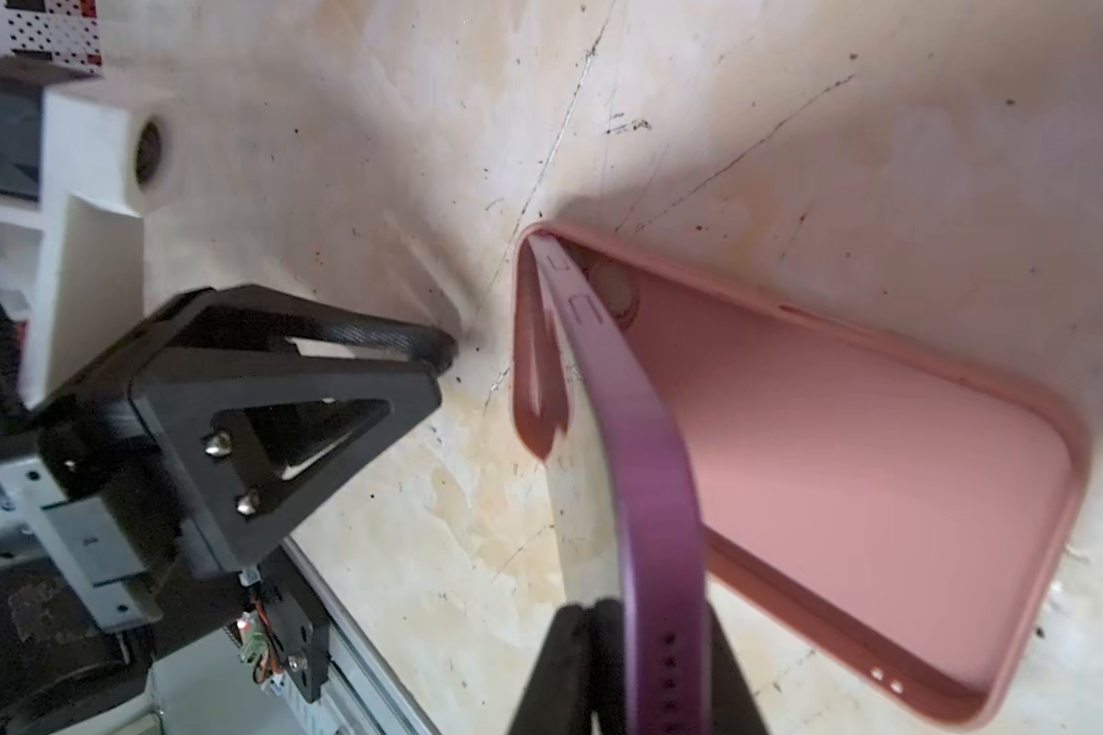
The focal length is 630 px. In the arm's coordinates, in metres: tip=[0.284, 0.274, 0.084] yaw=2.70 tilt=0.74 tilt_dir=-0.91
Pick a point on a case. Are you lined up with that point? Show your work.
Case: pixel (874, 488)
Spot straight below the gripper: (819, 487)
Offset right in the picture: about 0.012 m
Offset up in the picture: about 0.002 m
Picture right, in the arm's axes = (cos(yaw), sin(yaw)) = (cos(2.70), sin(2.70)) = (-0.904, 0.427)
Picture up, in the arm's axes = (-sin(yaw), cos(yaw)) = (-0.427, -0.904)
Move = offset right * picture right + offset up * picture up = 0.012 * (-0.904, 0.427) + 0.002 * (-0.427, -0.904) = (-0.012, 0.003) m
Target = tip + move = (0.284, 0.274) + (-0.012, 0.003) = (0.272, 0.277) m
Distance to move = sqrt((-0.012)^2 + 0.003^2) = 0.012 m
Lined up (within 0.02 m)? 0.012 < 0.02, so yes
